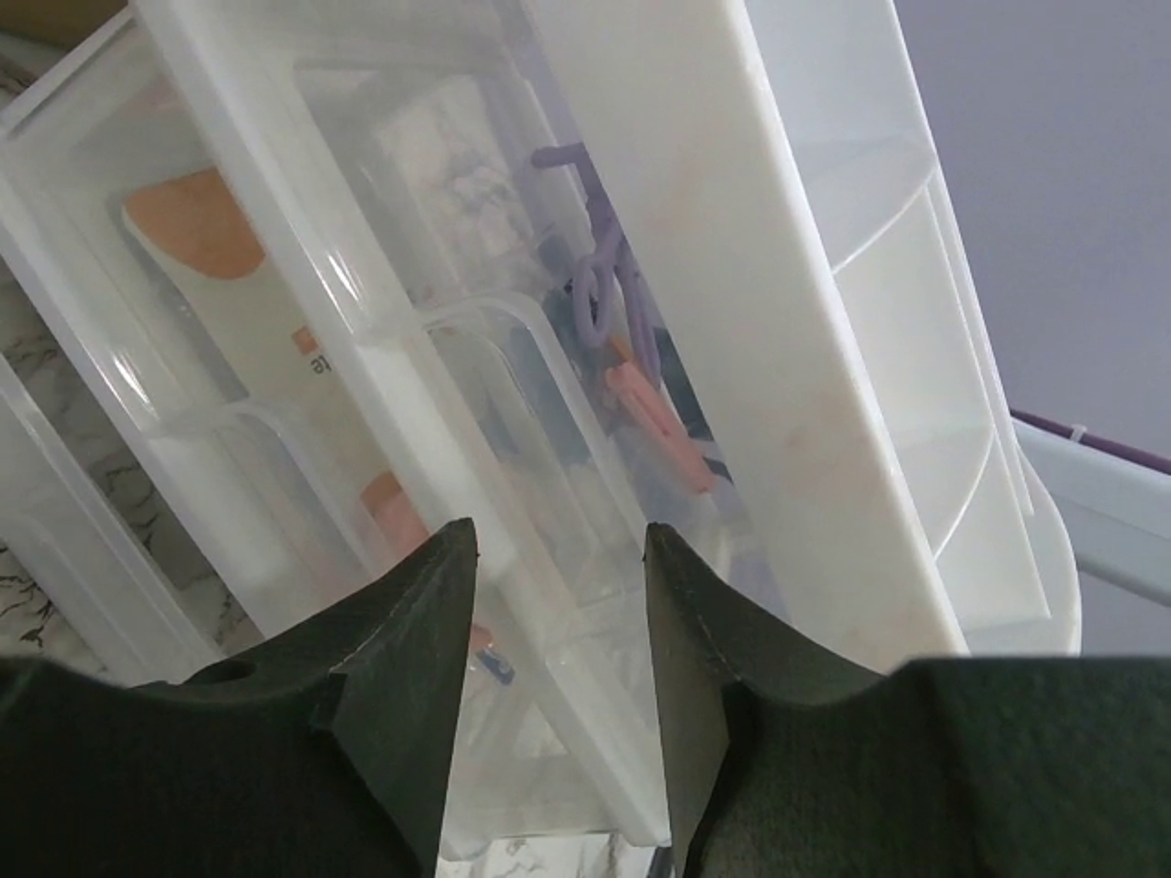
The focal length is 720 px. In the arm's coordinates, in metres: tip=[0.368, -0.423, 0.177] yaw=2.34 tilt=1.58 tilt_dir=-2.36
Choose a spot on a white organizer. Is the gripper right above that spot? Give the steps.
White organizer: at (732, 330)
Where the gripper would land: (559, 538)
Gap right in the picture ≈ -0.026 m, ignoring height (the point only appears right of the landing spot because of the viewpoint)
Gap up in the picture ≈ 0.009 m
Picture right, in the arm's axes = (cos(yaw), sin(yaw)) = (cos(2.34), sin(2.34)) = (-0.696, 0.718)
Picture up, in the arm's axes = (-sin(yaw), cos(yaw)) = (-0.718, -0.696)
Move = gap right × picture right + gap up × picture up = -0.026 × (-0.696, 0.718) + 0.009 × (-0.718, -0.696) = (0.012, -0.025) m
Target = tip + move = (0.368, -0.423) + (0.012, -0.025) = (0.380, -0.448) m
Length of the move = √(0.012² + (-0.025)²) = 0.028 m
Lined up (within 0.02 m)? 0.028 ≥ 0.02, so no
